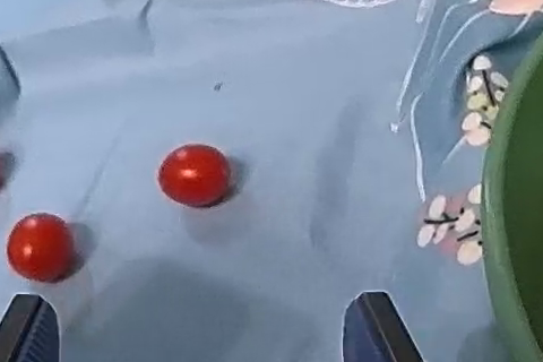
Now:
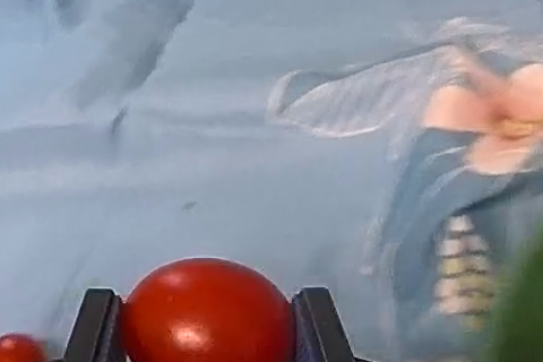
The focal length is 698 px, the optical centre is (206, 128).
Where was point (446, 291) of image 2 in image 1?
[470, 125]
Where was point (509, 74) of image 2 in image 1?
out of view
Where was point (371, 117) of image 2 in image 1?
out of view
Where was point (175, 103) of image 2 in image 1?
out of view
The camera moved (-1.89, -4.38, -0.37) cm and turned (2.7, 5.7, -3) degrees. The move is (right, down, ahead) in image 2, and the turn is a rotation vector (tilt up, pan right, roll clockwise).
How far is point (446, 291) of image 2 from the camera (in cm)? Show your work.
Match in image 1: (470, 125)
Lens distortion: too large to triangulate
Depth by eye ≈ 23.1 cm
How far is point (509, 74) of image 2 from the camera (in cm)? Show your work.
Match in image 1: out of view, so can't triangulate
Depth by eye ≈ 33.3 cm
